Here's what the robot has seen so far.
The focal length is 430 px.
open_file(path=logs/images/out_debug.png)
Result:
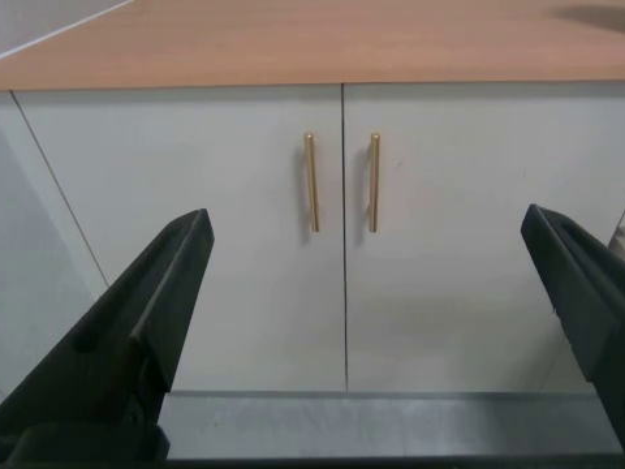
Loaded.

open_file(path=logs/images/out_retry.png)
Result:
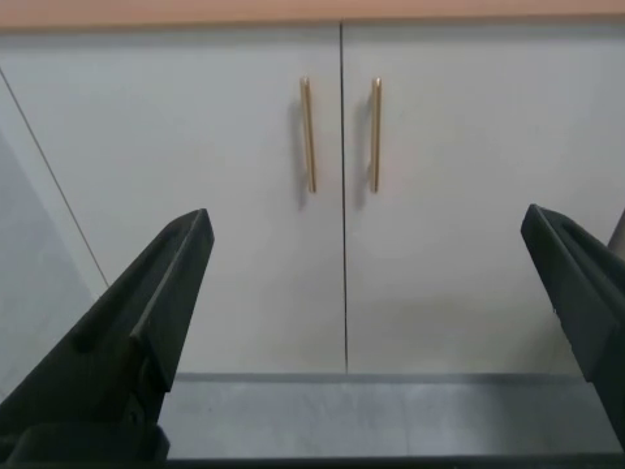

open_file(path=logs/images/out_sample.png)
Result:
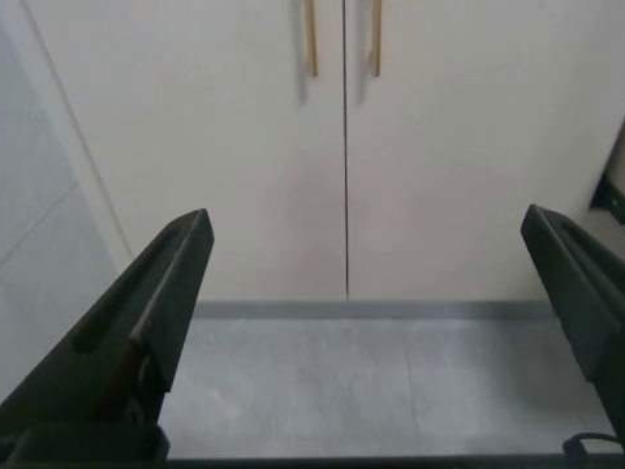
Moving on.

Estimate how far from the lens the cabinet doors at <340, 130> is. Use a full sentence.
The estimated depth of the cabinet doors at <340, 130> from the camera is 62.6 cm.
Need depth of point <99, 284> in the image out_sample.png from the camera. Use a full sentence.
Judging by eye, point <99, 284> in the image out_sample.png is 77.1 cm from the camera.
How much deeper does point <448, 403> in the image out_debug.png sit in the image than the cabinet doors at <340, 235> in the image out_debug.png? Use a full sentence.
The depth gap between the cabinet doors at <340, 235> in the image out_debug.png and the farther point <448, 403> in the image out_debug.png is 34.6 cm.
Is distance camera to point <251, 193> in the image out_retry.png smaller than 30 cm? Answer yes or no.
no
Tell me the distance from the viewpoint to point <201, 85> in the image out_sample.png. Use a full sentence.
Seen from the camera, point <201, 85> in the image out_sample.png lies at a depth of 59.9 cm.
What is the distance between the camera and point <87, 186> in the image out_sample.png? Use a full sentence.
The depth of point <87, 186> in the image out_sample.png is 71.8 cm.
